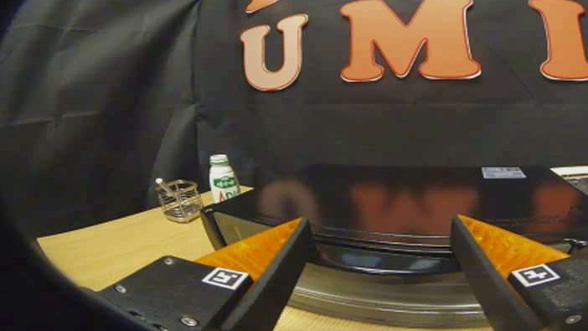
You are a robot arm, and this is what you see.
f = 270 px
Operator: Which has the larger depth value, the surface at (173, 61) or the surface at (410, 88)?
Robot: The surface at (173, 61)
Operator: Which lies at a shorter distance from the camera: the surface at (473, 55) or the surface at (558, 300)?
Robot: The surface at (558, 300)
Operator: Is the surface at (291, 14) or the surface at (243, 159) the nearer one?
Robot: The surface at (291, 14)
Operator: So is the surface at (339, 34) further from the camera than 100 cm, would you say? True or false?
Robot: False
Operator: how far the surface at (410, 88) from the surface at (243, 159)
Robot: 69.6 cm
